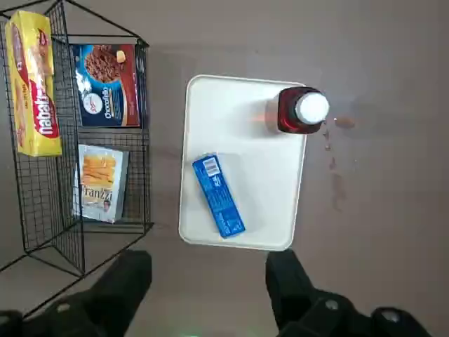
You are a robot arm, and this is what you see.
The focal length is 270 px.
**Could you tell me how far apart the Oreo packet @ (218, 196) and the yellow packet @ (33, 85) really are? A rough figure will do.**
Roughly 36 cm in a straight line.

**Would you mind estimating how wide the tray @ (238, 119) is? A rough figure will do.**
My estimate is 27 cm.

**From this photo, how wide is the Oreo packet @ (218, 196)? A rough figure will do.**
Close to 5 cm.

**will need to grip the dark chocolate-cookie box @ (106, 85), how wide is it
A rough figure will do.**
12 cm wide.

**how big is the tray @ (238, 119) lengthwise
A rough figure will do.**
Approximately 38 cm.

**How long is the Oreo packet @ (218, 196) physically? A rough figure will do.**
Approximately 18 cm.

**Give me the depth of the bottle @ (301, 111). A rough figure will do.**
The camera is 35 cm from the bottle @ (301, 111).

